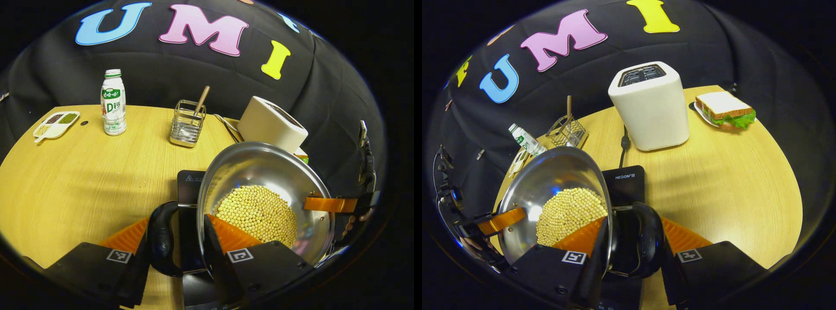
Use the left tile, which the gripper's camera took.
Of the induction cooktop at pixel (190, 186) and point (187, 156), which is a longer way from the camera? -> Point (187, 156)
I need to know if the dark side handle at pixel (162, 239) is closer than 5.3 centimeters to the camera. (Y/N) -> N
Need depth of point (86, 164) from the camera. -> 22.0 centimeters
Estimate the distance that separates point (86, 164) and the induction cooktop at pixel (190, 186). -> 24.2 centimeters
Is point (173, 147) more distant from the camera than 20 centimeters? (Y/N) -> Y
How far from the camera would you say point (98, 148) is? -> 26.6 centimeters
